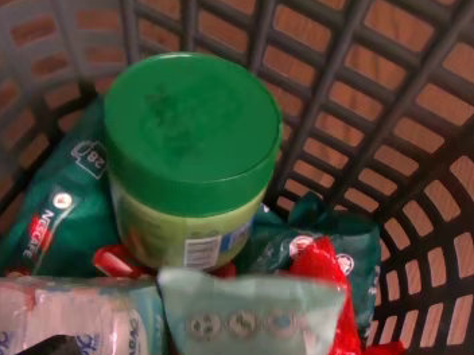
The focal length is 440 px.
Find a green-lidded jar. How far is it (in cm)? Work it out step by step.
Position in the image: (191, 112)
Endpoints: (108, 160), (275, 160)
Size in the image = 275 - 108 = 167 px
Physical size ≈ 5.8 cm
Distance from the camera = focal length · physical size / size in the image = 440 · 5.8 / 167 = 15.3 cm
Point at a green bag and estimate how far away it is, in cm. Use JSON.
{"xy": [279, 240], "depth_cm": 21.6}
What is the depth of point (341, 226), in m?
0.25
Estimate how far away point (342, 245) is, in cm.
23.6
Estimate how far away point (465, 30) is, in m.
0.16
